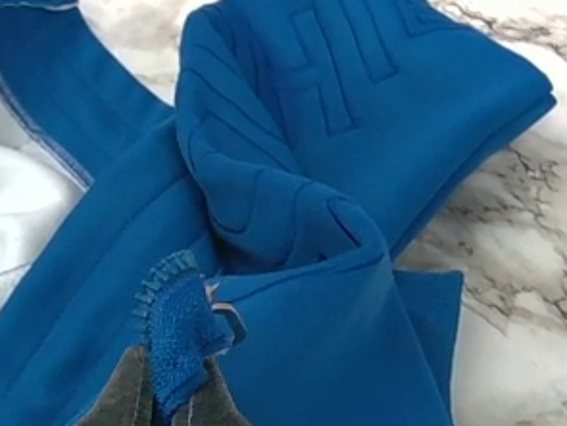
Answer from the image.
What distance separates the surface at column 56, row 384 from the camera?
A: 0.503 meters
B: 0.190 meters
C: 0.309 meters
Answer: C
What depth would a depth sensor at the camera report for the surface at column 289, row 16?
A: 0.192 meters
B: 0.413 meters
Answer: B
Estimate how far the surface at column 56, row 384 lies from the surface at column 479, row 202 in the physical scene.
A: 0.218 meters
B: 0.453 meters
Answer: A
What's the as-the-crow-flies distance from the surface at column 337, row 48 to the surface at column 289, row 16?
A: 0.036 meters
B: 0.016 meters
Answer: A
